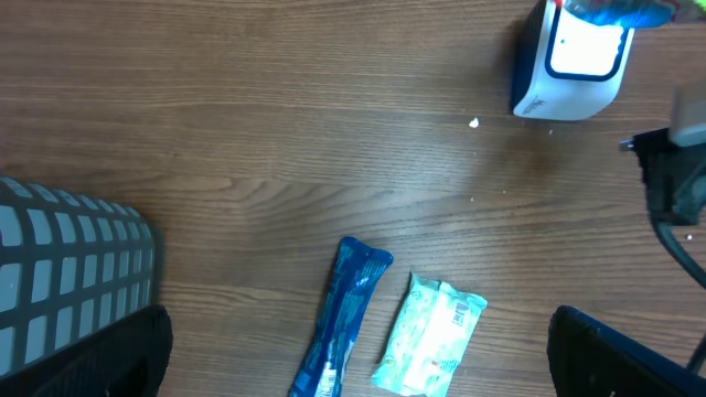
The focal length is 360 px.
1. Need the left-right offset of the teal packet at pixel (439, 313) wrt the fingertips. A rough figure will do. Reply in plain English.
Lining my fingers up with the teal packet at pixel (439, 313) takes a sideways move of 88 millimetres right.
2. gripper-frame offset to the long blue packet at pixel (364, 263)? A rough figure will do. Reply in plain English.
In the end effector's own frame, reaching the long blue packet at pixel (364, 263) takes a move of 10 millimetres right, 153 millimetres down and 238 millimetres forward.
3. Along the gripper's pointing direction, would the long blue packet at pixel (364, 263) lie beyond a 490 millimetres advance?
no
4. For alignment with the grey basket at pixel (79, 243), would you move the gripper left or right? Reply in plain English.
Relative to the gripper, the grey basket is on the left.
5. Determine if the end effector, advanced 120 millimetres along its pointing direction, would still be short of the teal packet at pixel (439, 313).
yes
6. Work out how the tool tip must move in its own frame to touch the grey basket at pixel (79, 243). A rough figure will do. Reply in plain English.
The fingertips will meet the grey basket at pixel (79, 243) after a gripper-frame move of 196 millimetres left, 67 millimetres down and 142 millimetres forward.
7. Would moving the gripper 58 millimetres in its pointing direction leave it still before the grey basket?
yes
